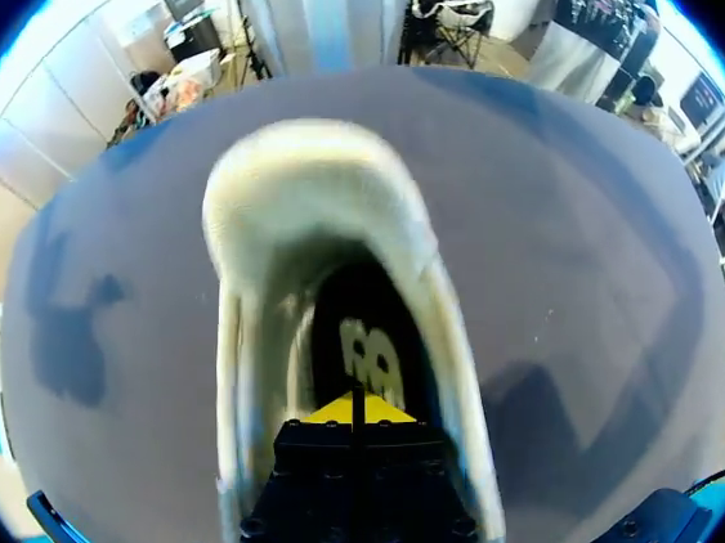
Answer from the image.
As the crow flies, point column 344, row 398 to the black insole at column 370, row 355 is 0.022 meters.
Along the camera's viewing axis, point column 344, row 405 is 0.092 meters out.
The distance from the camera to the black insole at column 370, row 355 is 0.110 meters.
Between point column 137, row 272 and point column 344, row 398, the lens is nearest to point column 344, row 398.
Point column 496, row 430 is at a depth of 0.129 meters.
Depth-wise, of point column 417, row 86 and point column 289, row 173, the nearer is point column 289, row 173.
